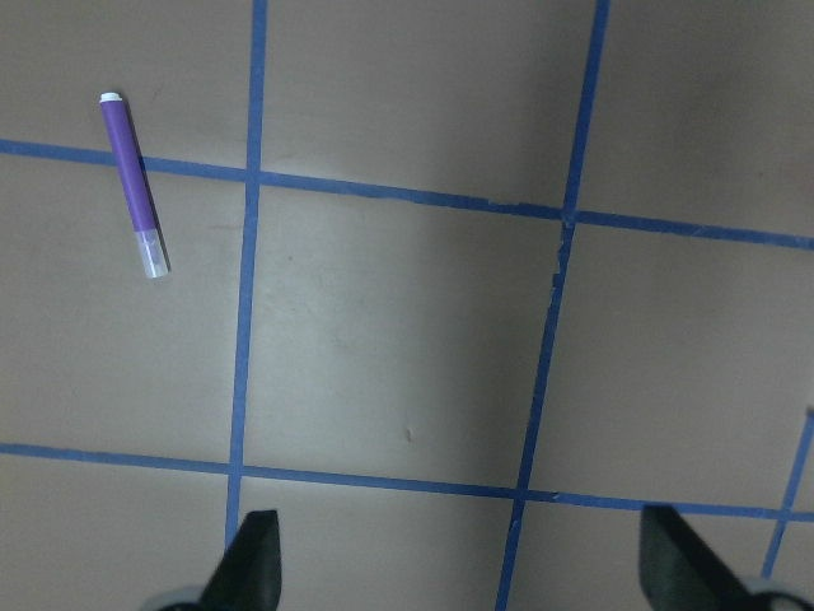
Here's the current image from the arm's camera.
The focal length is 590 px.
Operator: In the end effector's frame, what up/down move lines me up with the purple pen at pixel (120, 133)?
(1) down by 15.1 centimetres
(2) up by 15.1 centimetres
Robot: (2) up by 15.1 centimetres
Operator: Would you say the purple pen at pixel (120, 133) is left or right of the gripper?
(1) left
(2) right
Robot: (1) left
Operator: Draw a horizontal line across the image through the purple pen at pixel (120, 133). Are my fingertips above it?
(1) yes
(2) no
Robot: (2) no
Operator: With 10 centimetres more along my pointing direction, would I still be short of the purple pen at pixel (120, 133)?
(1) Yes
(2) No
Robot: (1) Yes
